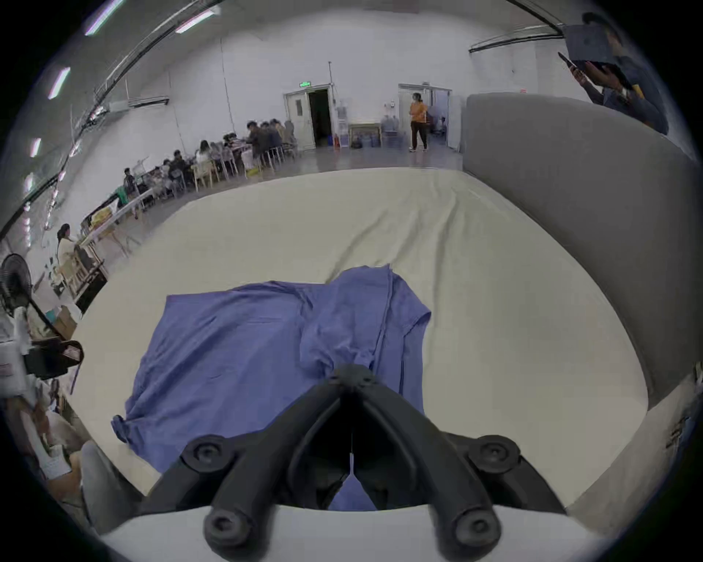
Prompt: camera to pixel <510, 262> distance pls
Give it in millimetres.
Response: 415 mm

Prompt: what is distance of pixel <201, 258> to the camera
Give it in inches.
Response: 22 in

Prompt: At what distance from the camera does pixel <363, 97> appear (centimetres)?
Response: 475 cm

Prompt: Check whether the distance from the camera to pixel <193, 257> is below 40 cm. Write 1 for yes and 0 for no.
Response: 0

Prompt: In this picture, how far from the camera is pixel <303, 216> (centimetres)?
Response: 66 cm

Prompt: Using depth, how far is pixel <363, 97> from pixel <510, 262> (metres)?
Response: 7.10 m

